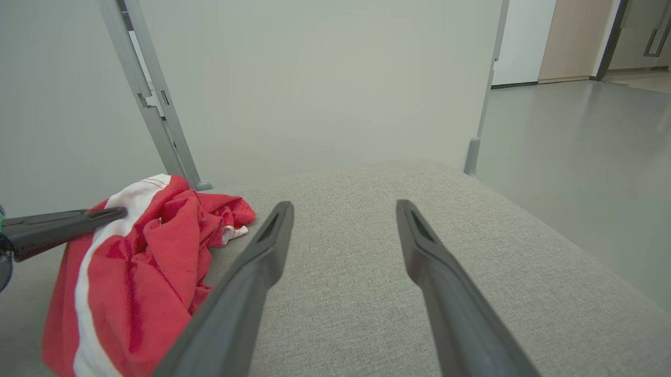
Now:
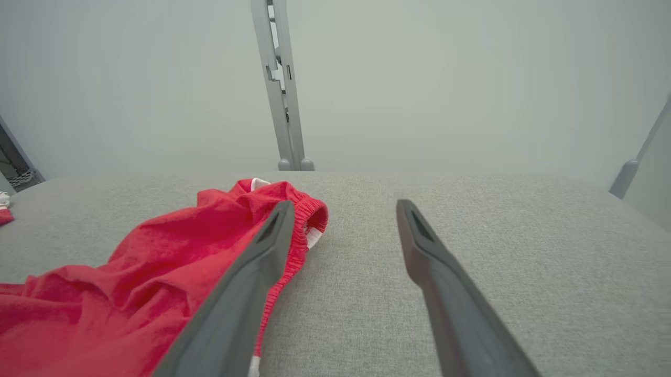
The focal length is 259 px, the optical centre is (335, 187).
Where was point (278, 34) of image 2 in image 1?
[145, 61]
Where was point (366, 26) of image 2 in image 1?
[236, 49]
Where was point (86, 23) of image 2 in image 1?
out of view
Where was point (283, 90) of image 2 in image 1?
[162, 116]
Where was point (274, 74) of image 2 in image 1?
[149, 101]
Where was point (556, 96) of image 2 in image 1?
[407, 96]
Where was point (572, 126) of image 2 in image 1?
[424, 118]
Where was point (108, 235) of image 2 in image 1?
out of view
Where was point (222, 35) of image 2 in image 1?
[79, 66]
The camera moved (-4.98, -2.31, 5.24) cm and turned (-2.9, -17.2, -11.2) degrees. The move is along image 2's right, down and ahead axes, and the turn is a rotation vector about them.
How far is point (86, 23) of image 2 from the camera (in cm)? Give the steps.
Same point in image 1: out of view, so can't triangulate
Estimated depth: about 64.4 cm
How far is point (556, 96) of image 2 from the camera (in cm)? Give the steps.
Same point in image 1: (407, 96)
Lens distortion: too large to triangulate
Estimated depth: about 61.9 cm
